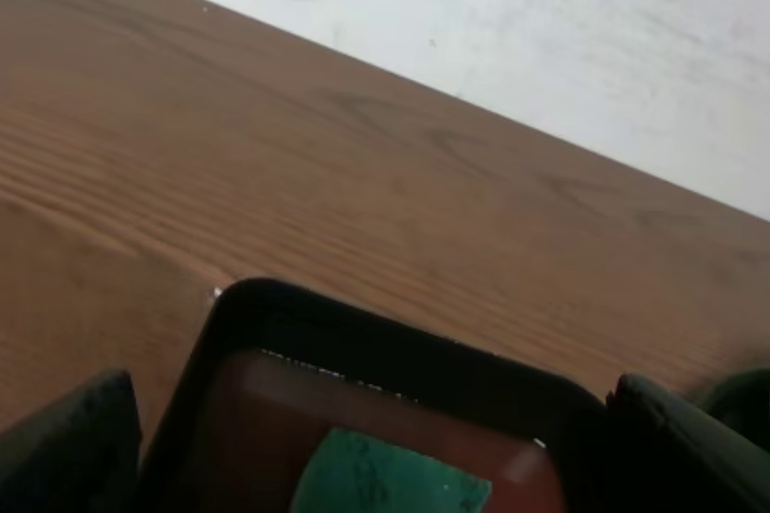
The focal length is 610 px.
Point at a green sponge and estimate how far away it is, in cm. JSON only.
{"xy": [371, 484], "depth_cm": 23.0}
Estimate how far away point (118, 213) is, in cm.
32.2
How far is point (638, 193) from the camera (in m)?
0.577
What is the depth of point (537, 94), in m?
0.591
